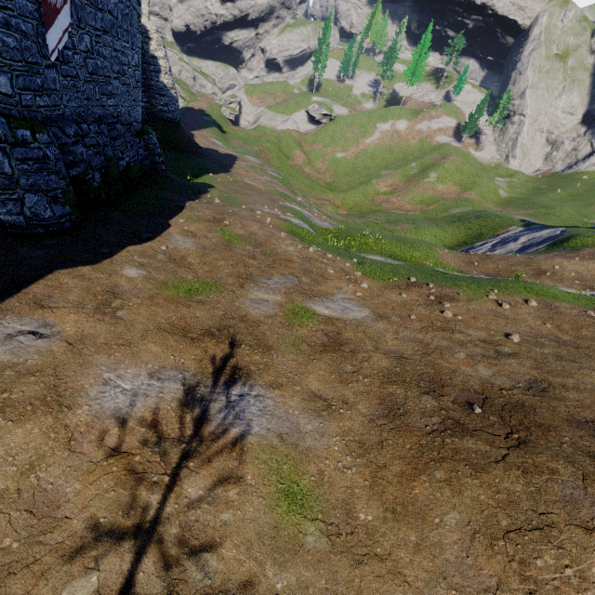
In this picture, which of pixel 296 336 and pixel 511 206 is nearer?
pixel 296 336

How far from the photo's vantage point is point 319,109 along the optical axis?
68750 mm

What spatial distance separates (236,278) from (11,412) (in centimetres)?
618

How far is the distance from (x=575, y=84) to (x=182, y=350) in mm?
96976

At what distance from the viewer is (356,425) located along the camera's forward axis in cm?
601

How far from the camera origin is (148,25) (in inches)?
1113

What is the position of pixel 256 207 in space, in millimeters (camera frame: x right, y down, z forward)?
(-2592, -5621, 18641)

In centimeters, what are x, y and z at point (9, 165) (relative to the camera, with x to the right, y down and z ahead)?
(-770, -354, 796)

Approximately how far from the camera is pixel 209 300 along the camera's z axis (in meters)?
8.35

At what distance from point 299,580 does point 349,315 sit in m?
6.56

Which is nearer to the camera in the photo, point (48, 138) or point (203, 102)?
point (48, 138)

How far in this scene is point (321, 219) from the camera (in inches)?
1006

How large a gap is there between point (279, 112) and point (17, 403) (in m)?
81.2

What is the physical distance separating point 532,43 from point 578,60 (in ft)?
34.6

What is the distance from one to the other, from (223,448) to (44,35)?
12.2 metres

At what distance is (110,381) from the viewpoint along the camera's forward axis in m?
5.37

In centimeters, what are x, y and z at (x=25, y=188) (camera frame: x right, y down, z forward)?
(-753, -303, 824)

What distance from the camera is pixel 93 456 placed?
449 cm

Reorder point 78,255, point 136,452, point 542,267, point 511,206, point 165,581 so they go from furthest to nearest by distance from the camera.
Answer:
point 511,206, point 542,267, point 78,255, point 136,452, point 165,581

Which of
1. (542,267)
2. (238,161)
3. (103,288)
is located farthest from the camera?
(238,161)

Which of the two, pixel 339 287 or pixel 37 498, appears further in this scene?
pixel 339 287

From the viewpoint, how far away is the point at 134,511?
4.15 m

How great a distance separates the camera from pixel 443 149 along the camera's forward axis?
65.4 meters
